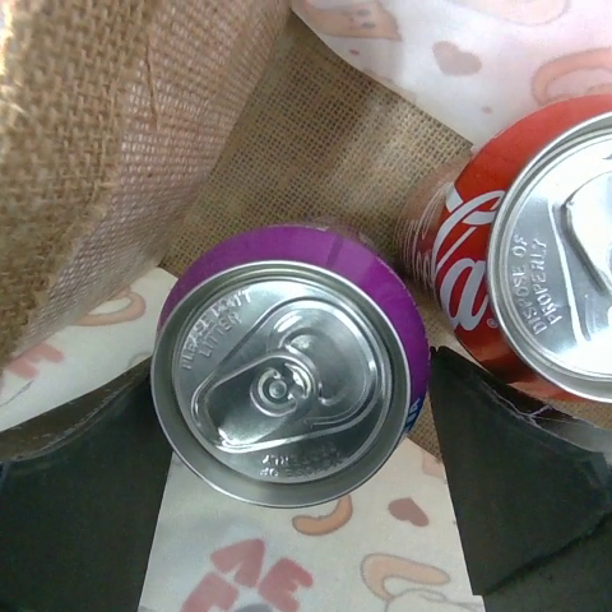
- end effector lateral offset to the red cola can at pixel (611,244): 6 cm to the right
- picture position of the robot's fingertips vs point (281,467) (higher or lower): higher
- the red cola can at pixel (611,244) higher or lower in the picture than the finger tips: higher
